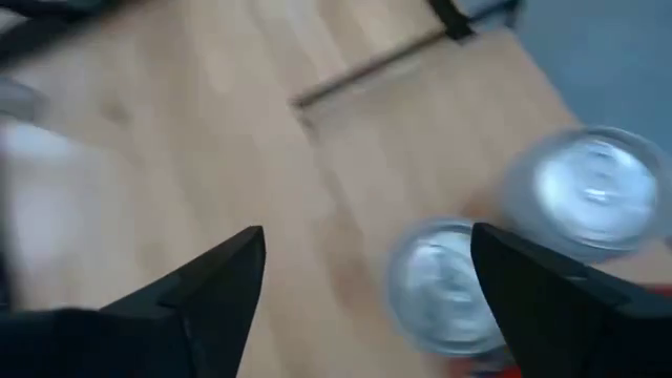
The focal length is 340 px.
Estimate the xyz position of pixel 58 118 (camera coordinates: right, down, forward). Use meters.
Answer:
(-0.443, -0.113, 0.539)

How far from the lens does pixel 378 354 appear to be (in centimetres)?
38.6

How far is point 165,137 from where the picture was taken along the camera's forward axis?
49.8 centimetres

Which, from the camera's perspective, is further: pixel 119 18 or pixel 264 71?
pixel 119 18

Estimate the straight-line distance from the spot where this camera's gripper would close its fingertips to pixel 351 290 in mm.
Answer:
314

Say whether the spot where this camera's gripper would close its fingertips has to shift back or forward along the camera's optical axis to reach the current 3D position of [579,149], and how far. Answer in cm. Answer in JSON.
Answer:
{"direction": "forward", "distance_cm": 4.1}

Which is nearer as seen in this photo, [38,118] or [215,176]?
[215,176]

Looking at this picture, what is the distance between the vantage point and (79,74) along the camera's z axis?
21.77 inches

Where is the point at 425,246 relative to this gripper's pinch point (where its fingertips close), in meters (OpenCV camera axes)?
(0.029, 0.007, 0.043)

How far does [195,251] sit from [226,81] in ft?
0.816

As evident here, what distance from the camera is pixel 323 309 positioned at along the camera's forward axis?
40.7cm

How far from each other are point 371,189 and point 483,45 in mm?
161

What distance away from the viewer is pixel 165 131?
19.67 inches

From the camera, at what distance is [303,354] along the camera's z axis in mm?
398

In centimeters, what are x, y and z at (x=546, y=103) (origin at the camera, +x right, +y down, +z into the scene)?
(17.1, -7.0, 27.6)

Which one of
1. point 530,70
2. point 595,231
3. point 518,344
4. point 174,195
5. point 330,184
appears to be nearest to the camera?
point 518,344

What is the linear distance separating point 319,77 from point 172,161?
0.241m

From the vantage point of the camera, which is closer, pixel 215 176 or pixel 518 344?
pixel 518 344

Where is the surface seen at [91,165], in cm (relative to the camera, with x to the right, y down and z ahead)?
(-36.6, -3.6, 50.6)

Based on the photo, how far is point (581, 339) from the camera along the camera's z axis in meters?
0.064

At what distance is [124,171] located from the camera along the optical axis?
494 mm

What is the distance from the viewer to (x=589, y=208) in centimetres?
14.4

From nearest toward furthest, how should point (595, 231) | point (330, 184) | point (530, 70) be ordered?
point (595, 231), point (530, 70), point (330, 184)

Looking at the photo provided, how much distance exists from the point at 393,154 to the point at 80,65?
569mm

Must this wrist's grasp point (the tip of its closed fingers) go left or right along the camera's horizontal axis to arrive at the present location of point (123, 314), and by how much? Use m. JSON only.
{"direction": "left", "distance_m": 0.047}

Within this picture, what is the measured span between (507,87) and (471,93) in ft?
0.096

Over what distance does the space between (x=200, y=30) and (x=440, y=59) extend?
40.9cm
